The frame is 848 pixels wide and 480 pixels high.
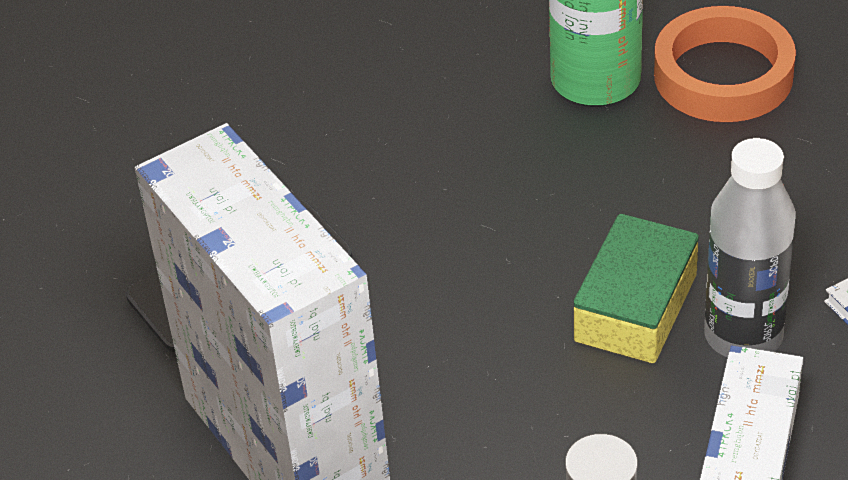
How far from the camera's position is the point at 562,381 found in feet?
4.275

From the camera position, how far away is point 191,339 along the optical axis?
1229mm

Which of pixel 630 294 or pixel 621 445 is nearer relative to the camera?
pixel 621 445

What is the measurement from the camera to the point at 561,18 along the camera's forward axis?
143.4 centimetres

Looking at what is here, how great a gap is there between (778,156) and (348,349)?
0.287 metres

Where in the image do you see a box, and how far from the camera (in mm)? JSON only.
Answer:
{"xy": [264, 316], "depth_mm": 1077}

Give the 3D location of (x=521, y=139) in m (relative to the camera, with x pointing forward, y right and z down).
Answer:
(1.463, 0.070, -0.072)

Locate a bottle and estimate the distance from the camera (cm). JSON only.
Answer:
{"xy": [750, 252], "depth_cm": 123.5}

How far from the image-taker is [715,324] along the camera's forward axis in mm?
1297

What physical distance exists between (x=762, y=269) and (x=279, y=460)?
0.316m

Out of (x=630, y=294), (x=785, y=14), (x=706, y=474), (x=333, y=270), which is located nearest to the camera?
(x=333, y=270)

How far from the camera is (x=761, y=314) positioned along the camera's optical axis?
1275 millimetres

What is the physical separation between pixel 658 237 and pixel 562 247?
0.261 feet

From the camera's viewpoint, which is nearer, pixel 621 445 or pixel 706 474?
pixel 621 445

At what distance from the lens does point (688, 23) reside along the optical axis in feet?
4.935

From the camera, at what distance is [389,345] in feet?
4.374

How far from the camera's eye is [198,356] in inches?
48.54

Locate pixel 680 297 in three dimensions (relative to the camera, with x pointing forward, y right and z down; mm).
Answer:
(1328, 166, 37)

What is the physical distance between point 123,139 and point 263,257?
411mm
